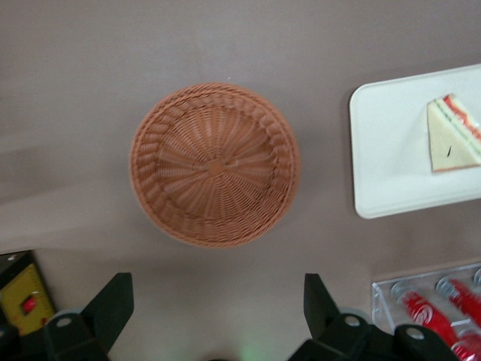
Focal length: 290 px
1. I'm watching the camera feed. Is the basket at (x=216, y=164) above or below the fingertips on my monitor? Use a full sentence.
In the image, the basket at (x=216, y=164) is above the fingertips.
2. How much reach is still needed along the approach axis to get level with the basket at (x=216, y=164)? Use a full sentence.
Looking down the gripper's axis, the fingertips are behind the basket at (x=216, y=164) by 38.7 centimeters.
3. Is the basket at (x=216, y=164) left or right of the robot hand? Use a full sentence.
The lateral correction needed for the basket at (x=216, y=164) is to the left.
